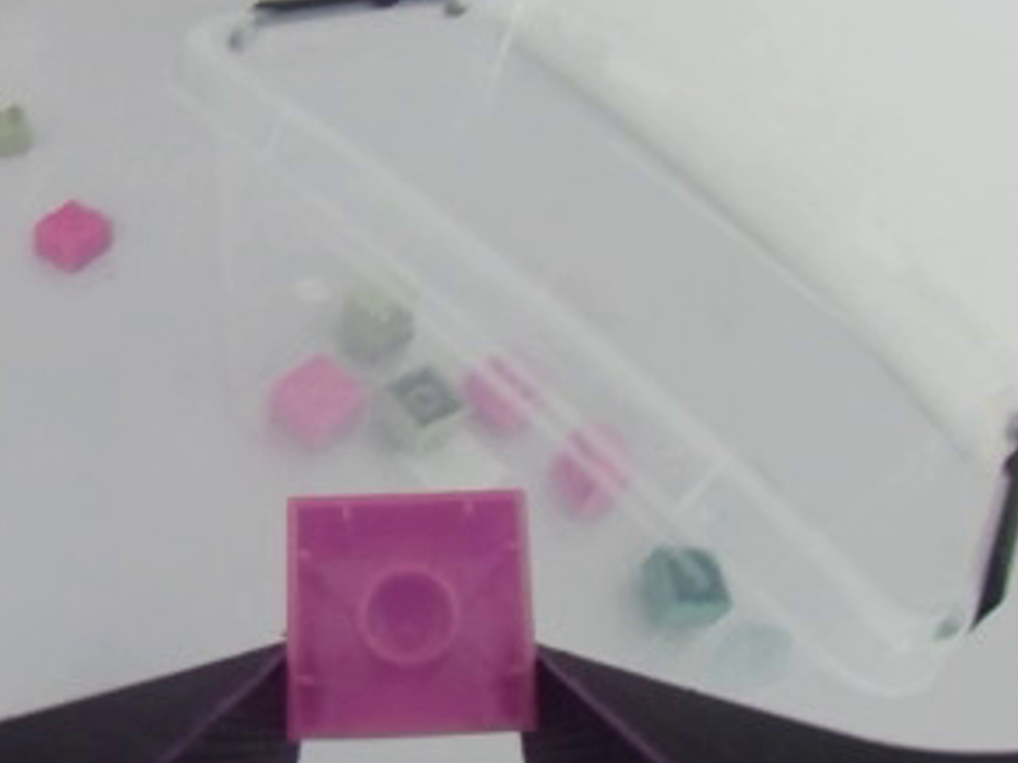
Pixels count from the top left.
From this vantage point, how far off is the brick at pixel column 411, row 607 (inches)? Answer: about 3.8 inches
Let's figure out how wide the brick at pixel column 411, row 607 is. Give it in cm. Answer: about 3.0 centimeters
